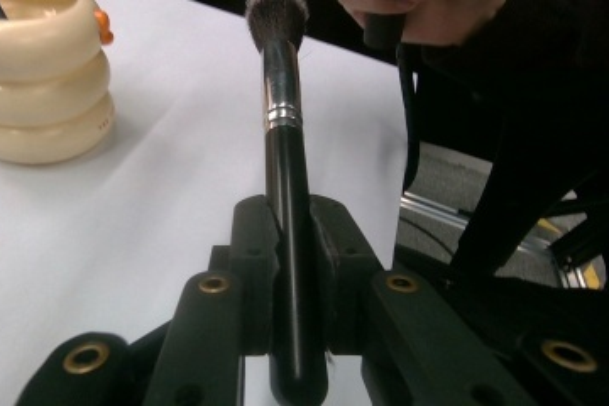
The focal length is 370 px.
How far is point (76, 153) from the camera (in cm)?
26.4
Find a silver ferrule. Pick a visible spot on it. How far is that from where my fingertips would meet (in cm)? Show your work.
Where the fingertips would meet: at (283, 227), depth: about 11.4 cm
Silver ferrule: at (279, 71), depth: about 11.8 cm
Forward = object depth - fingertip depth = 11.8 - 11.4 = 0.4 cm
Right of the fingertips: about -0.1 cm
Down from the fingertips: about -5.0 cm
Total distance = sqrt(forward^2 + right^2 + down^2) = sqrt(0.4^2 + (-0.1)^2 + (-5.0)^2) = 5.0 cm
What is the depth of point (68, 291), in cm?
20.5
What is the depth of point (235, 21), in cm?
49.1
